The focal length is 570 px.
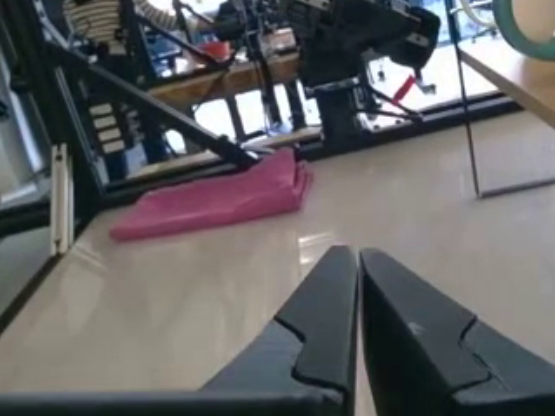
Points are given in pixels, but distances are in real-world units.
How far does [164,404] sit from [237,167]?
2.476 ft

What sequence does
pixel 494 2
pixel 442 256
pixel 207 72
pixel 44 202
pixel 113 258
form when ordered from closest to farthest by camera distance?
1. pixel 494 2
2. pixel 442 256
3. pixel 113 258
4. pixel 44 202
5. pixel 207 72

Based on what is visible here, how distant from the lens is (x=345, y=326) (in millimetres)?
74

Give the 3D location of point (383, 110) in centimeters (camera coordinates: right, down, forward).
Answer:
(14.9, -13.7, 78.1)

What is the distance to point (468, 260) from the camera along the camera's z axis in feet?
1.491

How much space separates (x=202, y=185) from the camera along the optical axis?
29.37 inches

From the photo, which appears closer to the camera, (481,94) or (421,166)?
(421,166)

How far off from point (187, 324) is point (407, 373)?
1.384ft

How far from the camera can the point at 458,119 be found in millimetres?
752

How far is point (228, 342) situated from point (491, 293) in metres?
0.200

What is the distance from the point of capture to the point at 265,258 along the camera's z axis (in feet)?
1.808

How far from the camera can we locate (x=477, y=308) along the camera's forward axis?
15.63 inches

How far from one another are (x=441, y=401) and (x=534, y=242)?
1.422 ft

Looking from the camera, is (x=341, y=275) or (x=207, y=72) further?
(x=207, y=72)

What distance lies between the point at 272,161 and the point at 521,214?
1.070ft

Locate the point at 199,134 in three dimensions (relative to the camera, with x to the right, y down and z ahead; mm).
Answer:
(-105, -100, 777)

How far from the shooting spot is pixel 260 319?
1.508 ft

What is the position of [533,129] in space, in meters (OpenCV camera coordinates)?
(0.312, -0.096, 0.668)

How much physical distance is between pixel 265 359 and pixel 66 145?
776 mm

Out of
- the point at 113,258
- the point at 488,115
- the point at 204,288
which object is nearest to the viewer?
the point at 204,288

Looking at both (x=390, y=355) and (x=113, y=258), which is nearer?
(x=390, y=355)

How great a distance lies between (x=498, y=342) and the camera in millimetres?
69

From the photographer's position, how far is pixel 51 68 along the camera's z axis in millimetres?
740
